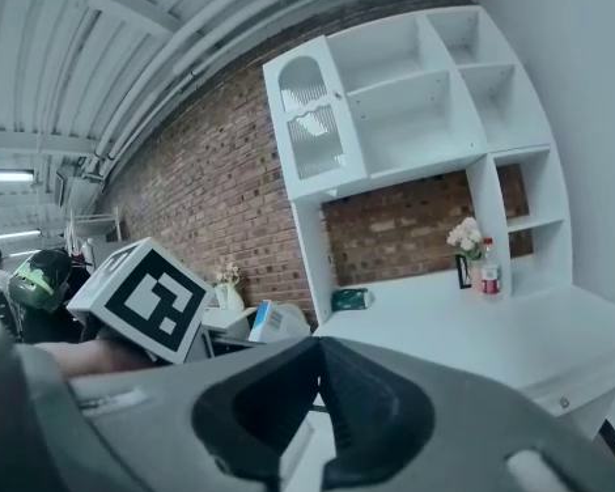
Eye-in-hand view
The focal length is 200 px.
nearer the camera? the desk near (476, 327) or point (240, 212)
the desk near (476, 327)

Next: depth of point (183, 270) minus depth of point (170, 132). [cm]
-137.0 centimetres

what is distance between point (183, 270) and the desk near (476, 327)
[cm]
73.0 centimetres

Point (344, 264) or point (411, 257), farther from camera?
point (344, 264)

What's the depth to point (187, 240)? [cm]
154.6 centimetres

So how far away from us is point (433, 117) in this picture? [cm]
69.7 centimetres

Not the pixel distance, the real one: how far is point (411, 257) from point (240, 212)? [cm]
108.1 centimetres

